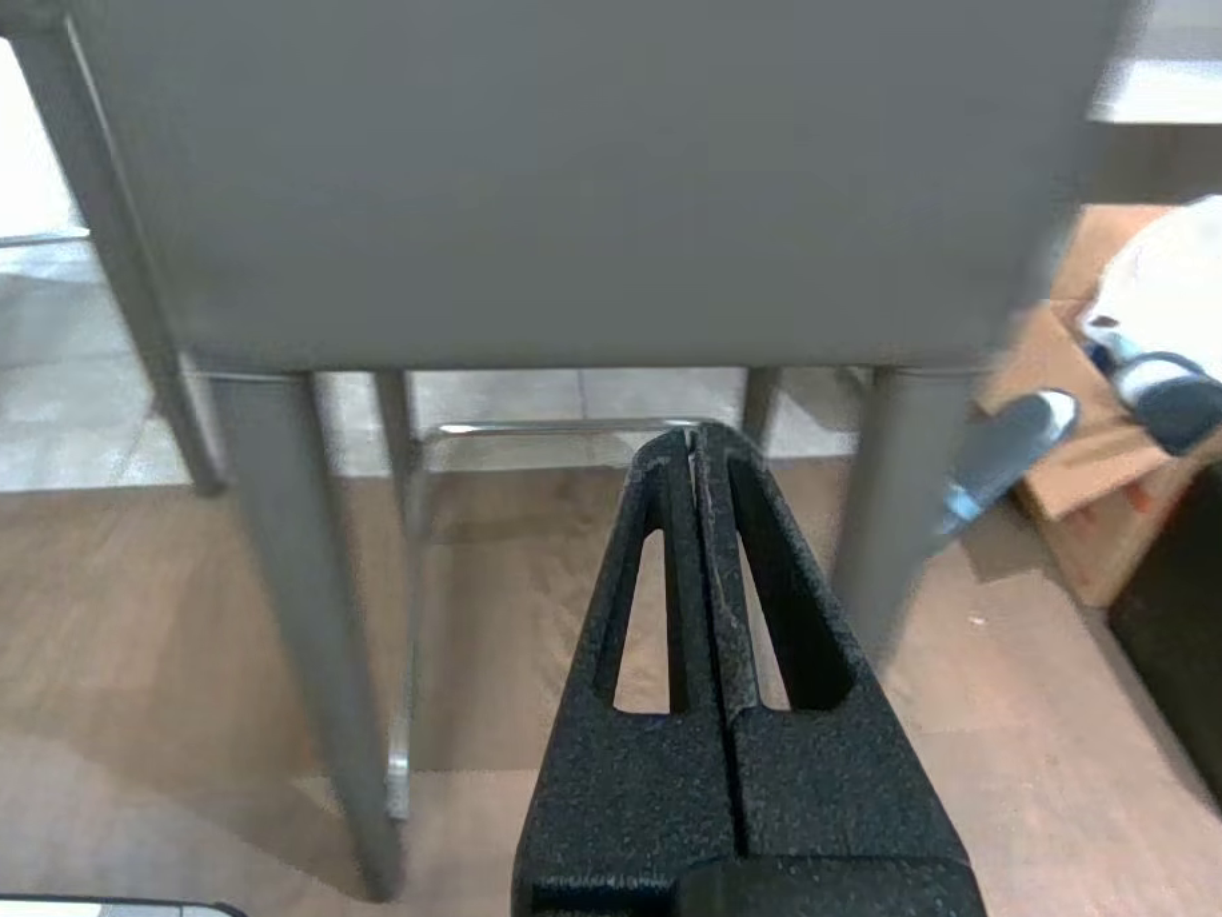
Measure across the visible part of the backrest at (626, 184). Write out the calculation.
Physical span ≈ 36.1 cm
Edges: (127, 184), (1075, 184)
Apparent span = 1075 − 127 = 948 px
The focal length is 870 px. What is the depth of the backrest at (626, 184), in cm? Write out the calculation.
Depth = focal length × physical span / apparent span = 870 × 36.1 / 948 = 33.1 cm
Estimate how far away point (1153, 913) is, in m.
0.727
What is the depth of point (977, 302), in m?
0.375
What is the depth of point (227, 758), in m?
0.797
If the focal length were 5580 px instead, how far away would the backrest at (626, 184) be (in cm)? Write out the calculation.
Depth = focal length × physical span / apparent span = 5580 × 36.1 / 948 = 212.5 cm
